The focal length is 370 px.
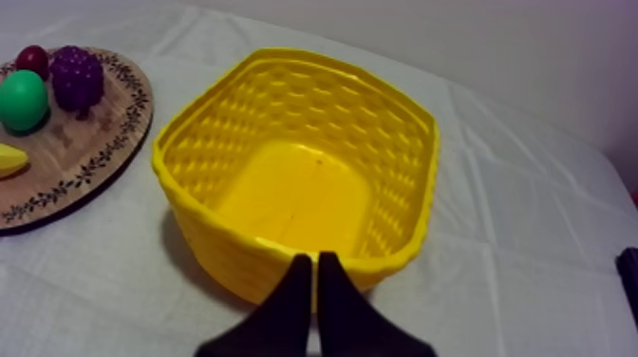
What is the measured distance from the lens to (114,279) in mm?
239

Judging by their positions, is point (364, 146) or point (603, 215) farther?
point (603, 215)

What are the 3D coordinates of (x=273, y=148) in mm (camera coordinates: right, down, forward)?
(-57, -32, 377)

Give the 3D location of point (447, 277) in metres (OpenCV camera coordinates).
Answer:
(0.113, 0.093, 0.332)

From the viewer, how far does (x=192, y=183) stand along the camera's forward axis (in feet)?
0.87

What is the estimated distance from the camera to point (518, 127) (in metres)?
0.59

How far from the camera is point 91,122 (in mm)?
330

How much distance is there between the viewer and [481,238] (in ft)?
1.24

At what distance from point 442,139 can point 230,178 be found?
0.30m

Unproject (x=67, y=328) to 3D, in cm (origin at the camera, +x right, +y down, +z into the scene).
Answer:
(-18.7, 10.6, 20.0)

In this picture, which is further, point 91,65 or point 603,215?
point 603,215

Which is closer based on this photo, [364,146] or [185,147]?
[185,147]

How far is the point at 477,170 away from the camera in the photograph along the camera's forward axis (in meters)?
0.46

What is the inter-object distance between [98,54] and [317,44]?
33.9cm

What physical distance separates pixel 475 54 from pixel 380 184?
1.259 feet

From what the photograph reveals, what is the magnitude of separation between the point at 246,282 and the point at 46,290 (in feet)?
0.54

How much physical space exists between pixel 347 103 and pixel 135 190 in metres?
0.22

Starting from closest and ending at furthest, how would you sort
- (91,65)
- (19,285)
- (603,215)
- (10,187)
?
(19,285)
(10,187)
(91,65)
(603,215)

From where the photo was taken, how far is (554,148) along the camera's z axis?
0.59 meters

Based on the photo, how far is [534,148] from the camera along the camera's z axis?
1.841 ft

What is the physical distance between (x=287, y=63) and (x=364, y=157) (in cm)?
12.2

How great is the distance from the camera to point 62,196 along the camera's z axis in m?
0.26

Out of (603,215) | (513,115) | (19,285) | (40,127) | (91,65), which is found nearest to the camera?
(19,285)
